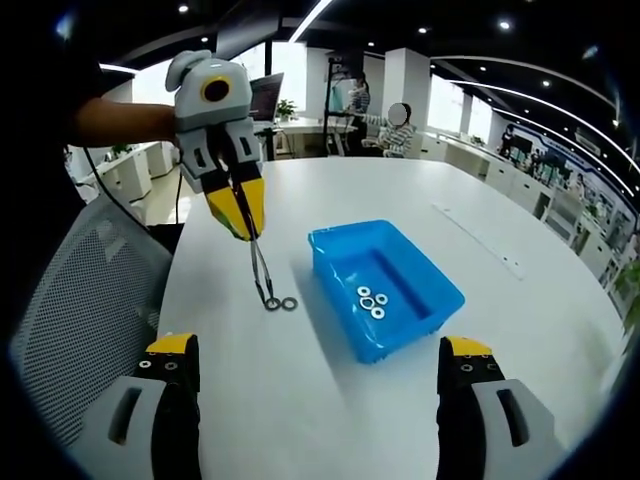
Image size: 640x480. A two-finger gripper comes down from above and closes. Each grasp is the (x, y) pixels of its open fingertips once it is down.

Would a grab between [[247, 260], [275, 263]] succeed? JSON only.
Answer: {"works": true}

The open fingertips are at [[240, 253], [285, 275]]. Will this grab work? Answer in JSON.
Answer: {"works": true}

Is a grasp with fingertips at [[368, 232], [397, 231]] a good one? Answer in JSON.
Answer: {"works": false, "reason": "slips"}

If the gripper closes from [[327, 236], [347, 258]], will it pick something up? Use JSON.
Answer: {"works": true}

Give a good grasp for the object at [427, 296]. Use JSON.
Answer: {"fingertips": [[317, 301], [349, 288]]}

